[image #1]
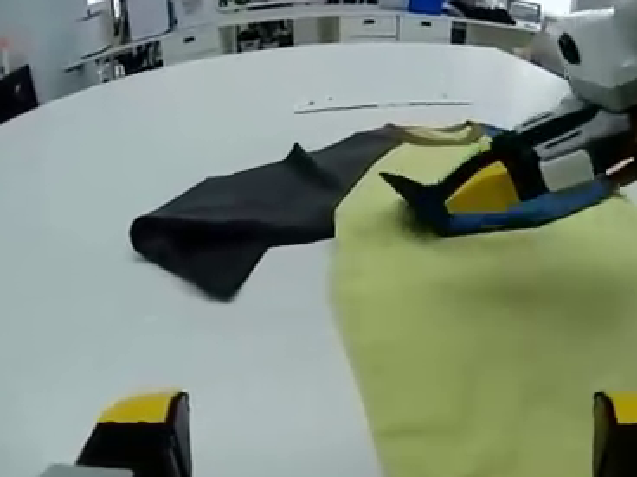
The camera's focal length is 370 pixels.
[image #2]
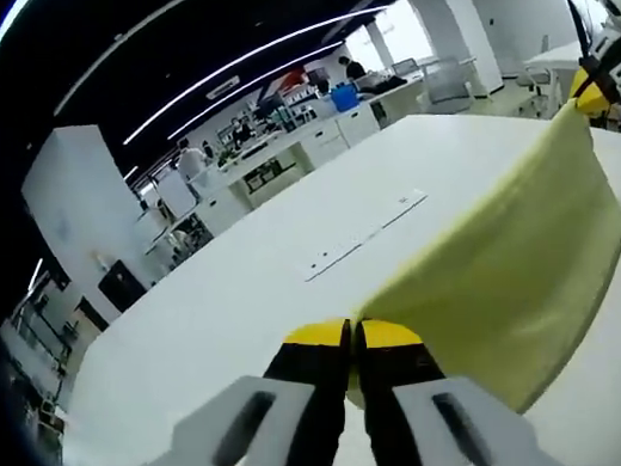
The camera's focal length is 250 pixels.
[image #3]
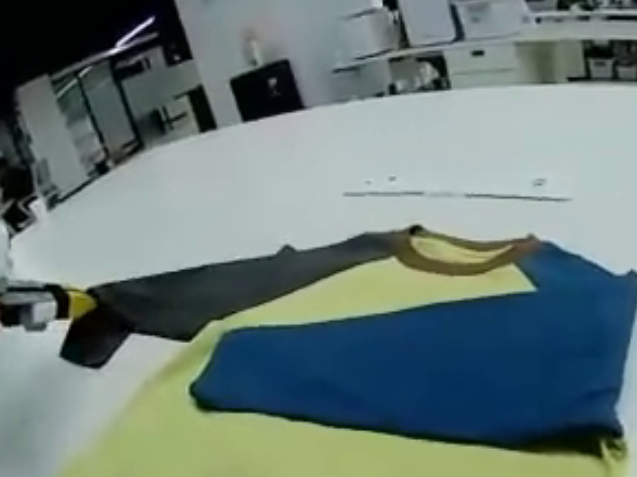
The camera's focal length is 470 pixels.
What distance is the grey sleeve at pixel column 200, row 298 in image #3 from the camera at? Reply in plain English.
The camera is 47.4 cm from the grey sleeve at pixel column 200, row 298 in image #3.
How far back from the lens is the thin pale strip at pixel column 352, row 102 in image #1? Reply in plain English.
Somewhere near 54.2 cm.
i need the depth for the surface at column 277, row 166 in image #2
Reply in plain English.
486.5 cm or so.
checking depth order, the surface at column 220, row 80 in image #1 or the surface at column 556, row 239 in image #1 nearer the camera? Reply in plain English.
It's the surface at column 556, row 239 in image #1.
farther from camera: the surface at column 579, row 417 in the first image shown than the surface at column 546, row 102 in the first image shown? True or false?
False
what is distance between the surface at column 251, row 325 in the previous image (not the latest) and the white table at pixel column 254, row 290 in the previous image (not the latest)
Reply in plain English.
roughly 10.0 cm
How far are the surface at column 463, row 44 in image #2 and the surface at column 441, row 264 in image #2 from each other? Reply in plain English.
I'd say 460.3 cm.
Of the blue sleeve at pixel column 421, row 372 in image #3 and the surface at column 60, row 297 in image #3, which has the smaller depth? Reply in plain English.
The blue sleeve at pixel column 421, row 372 in image #3 is closer to the camera.
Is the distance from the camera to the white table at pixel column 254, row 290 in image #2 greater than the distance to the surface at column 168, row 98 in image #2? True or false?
False
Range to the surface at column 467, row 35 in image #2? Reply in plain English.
Around 251.9 cm.
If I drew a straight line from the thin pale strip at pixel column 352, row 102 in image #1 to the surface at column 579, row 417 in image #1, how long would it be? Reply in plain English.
The distance is about 51.3 cm.
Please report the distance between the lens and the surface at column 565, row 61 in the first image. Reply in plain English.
The depth is 18.2 cm.
